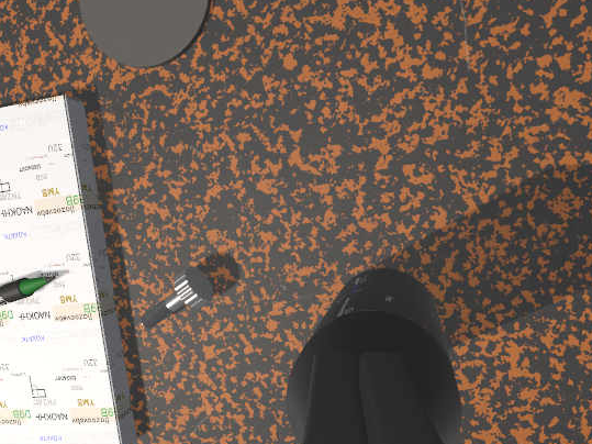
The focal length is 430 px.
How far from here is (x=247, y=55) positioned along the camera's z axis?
10.15 inches

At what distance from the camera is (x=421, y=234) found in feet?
0.789

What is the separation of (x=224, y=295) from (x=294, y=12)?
0.171 meters

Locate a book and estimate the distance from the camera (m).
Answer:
(68,324), 0.283 m

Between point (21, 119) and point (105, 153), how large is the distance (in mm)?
53

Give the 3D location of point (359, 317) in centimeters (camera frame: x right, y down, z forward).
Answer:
(2.3, 3.4, 15.3)

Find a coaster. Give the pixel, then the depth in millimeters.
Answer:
[145,11], 267 millimeters

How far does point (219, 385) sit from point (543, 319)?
19.6 cm

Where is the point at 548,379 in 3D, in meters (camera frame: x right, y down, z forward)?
(0.138, 0.086, 0.229)

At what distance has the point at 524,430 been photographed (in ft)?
0.768

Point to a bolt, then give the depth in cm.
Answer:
[188, 292], 25.2 cm

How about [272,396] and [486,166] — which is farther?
[272,396]

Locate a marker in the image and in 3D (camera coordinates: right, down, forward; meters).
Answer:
[2,295], at (-0.183, 0.046, 0.279)

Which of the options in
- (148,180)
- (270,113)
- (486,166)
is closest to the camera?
(486,166)

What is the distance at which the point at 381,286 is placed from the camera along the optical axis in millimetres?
200

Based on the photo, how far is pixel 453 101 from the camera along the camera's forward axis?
0.232 meters

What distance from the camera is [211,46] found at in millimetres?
263

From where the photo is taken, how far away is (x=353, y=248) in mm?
251

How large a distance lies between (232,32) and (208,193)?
0.096 metres

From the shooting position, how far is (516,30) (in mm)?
222

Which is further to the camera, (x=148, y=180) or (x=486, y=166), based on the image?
(x=148, y=180)
